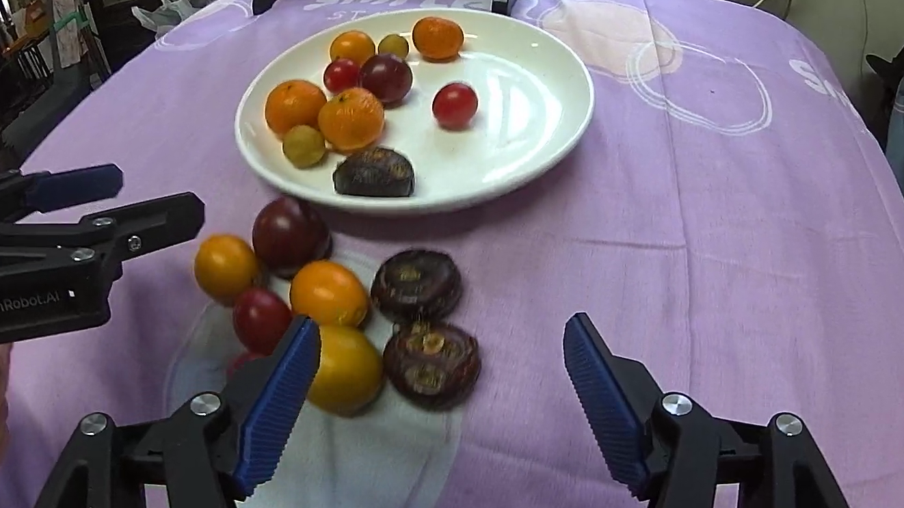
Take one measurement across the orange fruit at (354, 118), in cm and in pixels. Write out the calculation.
True size ≈ 4.1 cm
Edge pixels: (325, 138), (379, 102)
Apparent size = √((379 − 325)² + (138 − 102)²) = 65 px
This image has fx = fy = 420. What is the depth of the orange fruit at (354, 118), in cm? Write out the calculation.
Distance from the camera = focal length × true size / apparent size = 420 × 4.1 / 65 = 26.5 cm
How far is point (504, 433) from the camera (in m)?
0.161
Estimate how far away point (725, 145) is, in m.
0.267
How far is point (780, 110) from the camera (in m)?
0.291
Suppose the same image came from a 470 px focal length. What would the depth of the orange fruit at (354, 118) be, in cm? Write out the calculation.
Distance from the camera = focal length × true size / apparent size = 470 × 4.1 / 65 = 29.6 cm
